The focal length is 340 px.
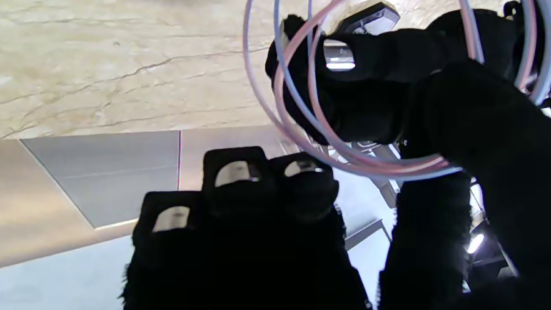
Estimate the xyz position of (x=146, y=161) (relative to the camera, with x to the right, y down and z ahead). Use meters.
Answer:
(-0.192, 0.008, 0.542)

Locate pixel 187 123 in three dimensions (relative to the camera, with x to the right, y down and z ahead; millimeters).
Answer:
(-128, -48, 525)

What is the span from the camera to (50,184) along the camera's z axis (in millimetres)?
449

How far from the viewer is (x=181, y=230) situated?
0.288 ft

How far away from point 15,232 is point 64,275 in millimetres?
71

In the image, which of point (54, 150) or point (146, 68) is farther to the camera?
point (54, 150)

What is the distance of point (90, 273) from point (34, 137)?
171 mm

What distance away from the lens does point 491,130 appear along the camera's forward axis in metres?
0.067

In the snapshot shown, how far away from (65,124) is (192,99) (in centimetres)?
14.2

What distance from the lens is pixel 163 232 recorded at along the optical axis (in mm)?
87

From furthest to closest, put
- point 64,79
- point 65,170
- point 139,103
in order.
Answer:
point 65,170, point 139,103, point 64,79

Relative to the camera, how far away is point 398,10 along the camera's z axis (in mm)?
433

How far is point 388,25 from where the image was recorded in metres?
0.441

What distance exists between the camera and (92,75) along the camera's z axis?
0.349 meters

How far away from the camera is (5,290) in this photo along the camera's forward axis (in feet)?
1.272

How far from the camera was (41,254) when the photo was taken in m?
0.419

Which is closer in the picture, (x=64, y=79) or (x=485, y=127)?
(x=485, y=127)

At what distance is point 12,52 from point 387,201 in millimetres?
1038

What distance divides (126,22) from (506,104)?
30.6 centimetres

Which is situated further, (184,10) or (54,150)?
(54,150)

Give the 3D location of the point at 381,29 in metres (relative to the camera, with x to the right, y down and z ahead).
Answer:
(0.143, -0.171, 0.439)

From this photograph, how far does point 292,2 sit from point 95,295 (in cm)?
40.5

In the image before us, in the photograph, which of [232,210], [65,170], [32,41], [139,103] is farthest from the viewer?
[65,170]
